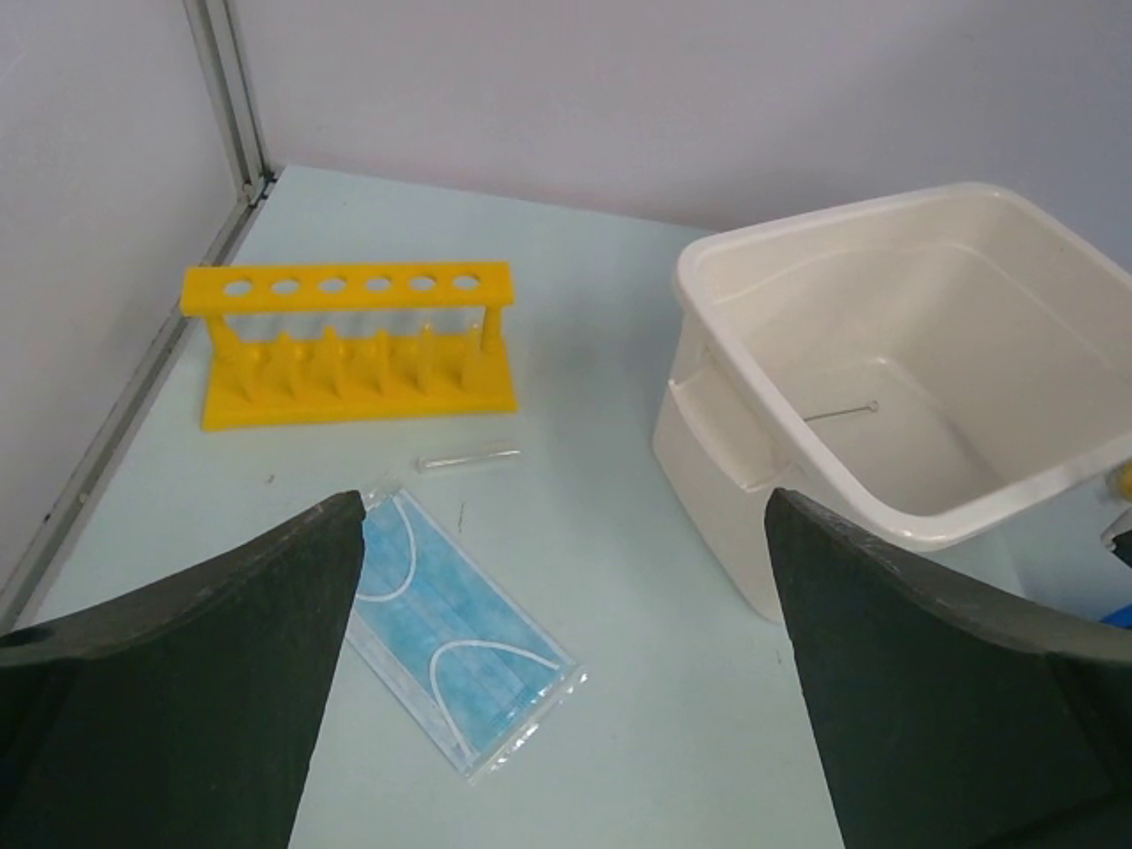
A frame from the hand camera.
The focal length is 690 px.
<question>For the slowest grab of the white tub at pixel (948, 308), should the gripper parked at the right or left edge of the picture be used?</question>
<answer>left</answer>
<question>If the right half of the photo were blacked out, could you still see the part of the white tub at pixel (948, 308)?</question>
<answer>no</answer>
